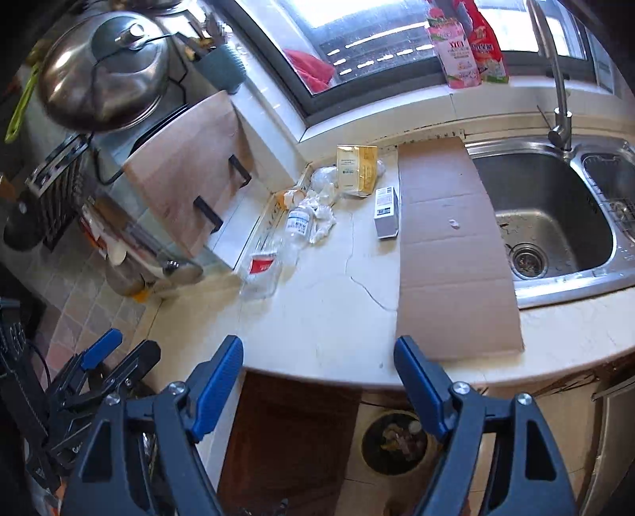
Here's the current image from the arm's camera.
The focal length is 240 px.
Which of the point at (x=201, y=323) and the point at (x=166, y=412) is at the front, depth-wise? the point at (x=166, y=412)
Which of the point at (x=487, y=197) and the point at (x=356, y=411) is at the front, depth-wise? the point at (x=487, y=197)
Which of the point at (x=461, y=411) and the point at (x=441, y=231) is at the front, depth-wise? the point at (x=461, y=411)
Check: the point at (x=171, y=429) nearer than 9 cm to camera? yes
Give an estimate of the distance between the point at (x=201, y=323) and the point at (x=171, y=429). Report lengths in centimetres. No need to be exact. 55 cm
